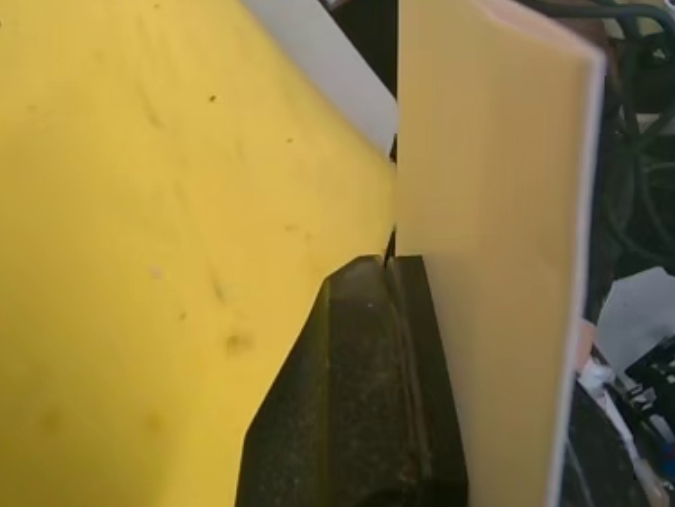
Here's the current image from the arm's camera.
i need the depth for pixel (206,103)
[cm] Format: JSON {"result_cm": 28.3}
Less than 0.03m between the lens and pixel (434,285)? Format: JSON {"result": false}
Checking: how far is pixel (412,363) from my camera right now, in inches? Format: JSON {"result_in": 2.6}
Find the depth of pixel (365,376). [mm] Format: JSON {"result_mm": 66}
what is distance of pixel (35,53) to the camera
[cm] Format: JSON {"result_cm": 21.1}
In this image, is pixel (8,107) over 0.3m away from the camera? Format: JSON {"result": false}
